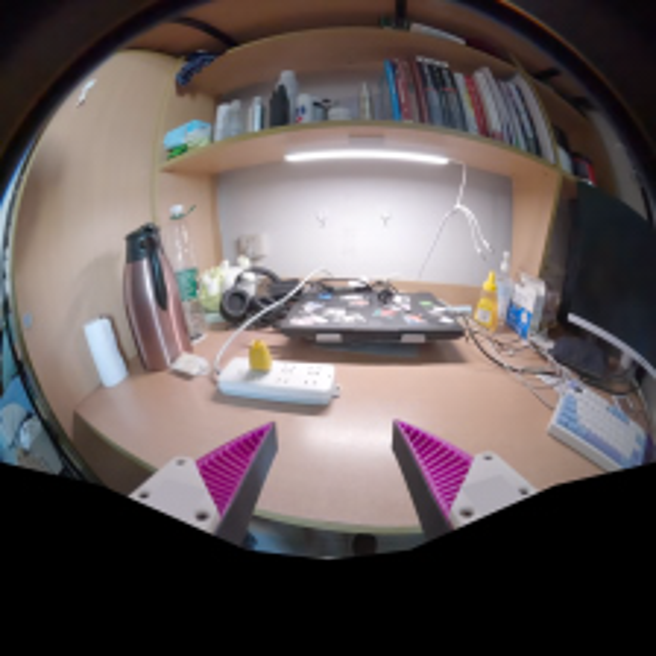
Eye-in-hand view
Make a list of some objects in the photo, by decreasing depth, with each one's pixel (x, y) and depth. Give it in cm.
1. black headphones: [235, 306], 63.1 cm
2. clear plastic bottle: [505, 282], 55.3 cm
3. yellow bottle: [487, 306], 54.5 cm
4. black laptop: [347, 314], 51.8 cm
5. clear plastic bottle: [177, 241], 49.8 cm
6. yellow plug: [259, 355], 37.1 cm
7. white power strip: [294, 382], 36.0 cm

